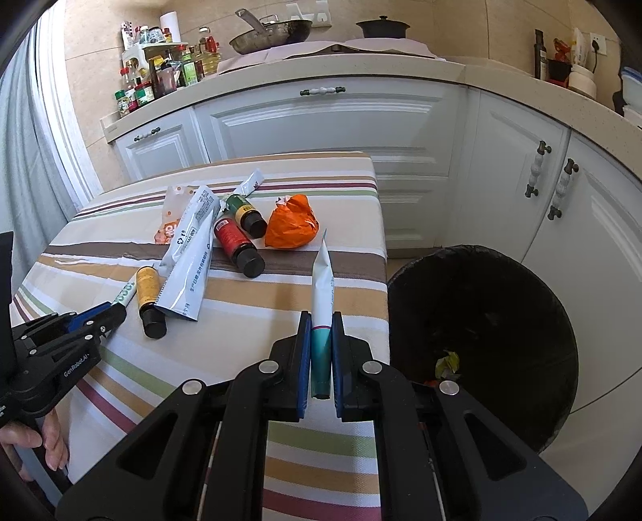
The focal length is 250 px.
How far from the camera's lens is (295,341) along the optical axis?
0.095 metres

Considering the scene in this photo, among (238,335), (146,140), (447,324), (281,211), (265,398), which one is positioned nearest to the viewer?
(265,398)

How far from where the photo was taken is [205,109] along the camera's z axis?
0.576 metres

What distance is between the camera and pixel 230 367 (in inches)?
5.43

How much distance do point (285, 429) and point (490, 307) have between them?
33.3cm

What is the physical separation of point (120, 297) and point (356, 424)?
22.5cm

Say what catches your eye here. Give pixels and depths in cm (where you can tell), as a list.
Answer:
- red bottle [235,242]: 19.3 cm
- black-lined trash bin [501,304]: 28.7 cm
- green bottle [242,211]: 23.1 cm
- pan [273,34]
- yellow bottle [147,287]: 16.8 cm
- crumpled orange bag [292,226]: 18.7 cm

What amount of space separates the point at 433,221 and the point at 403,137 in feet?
1.129

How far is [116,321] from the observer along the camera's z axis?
0.499ft

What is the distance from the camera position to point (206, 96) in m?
0.536

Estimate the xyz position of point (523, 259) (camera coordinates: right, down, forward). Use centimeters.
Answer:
(43.0, 0.1, 40.0)

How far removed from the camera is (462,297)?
1.043 feet

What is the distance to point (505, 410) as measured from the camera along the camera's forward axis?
225mm

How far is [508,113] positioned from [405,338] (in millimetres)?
524

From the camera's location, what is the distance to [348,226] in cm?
22.8

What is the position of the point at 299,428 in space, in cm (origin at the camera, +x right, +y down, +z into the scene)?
(-1.2, 9.0, 10.8)

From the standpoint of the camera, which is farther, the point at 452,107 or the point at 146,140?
the point at 146,140
